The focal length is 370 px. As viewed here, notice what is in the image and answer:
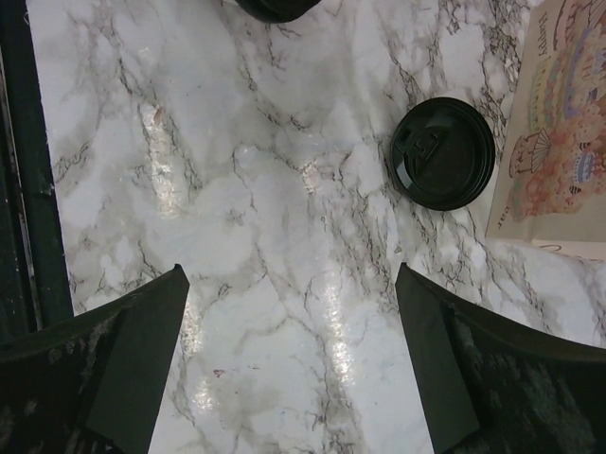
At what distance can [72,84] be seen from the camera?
30.2 cm

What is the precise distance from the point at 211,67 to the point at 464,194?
0.782 feet

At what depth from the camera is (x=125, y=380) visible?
0.324 ft

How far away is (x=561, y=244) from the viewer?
0.247m

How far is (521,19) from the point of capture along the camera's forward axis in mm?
330

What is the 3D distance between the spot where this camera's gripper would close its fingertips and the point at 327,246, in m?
0.170

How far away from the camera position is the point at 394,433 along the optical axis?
0.321 metres

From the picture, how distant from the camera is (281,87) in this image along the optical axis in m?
0.314

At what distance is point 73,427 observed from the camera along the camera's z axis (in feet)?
0.253

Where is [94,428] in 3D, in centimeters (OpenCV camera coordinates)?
(-4.9, 4.6, 8.4)

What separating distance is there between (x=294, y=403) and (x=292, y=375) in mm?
25

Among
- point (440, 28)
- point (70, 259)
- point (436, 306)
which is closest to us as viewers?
point (436, 306)

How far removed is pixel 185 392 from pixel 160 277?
0.713 ft

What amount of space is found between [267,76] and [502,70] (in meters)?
0.209

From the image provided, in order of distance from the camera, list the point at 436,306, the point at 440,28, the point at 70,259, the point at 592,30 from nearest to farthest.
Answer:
the point at 436,306, the point at 592,30, the point at 70,259, the point at 440,28

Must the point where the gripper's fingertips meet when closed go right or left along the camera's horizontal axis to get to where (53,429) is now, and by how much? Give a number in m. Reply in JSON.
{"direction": "left", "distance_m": 0.043}

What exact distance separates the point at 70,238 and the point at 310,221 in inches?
7.76

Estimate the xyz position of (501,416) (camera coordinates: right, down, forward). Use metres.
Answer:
(0.038, 0.036, 0.071)

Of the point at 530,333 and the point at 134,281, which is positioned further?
the point at 134,281

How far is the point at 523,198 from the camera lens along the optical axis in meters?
0.285

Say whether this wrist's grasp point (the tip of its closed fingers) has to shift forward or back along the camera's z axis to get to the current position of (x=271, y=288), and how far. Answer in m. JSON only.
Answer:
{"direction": "forward", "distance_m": 0.164}

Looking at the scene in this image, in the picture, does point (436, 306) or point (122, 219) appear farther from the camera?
point (122, 219)

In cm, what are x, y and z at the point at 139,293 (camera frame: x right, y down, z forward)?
(-5.2, 2.0, 11.6)

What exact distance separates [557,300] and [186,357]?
33.1 cm

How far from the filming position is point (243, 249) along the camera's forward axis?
312mm

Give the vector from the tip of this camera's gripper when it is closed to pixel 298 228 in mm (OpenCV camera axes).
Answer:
(0, -20, 166)

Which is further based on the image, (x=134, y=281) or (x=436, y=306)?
(x=134, y=281)
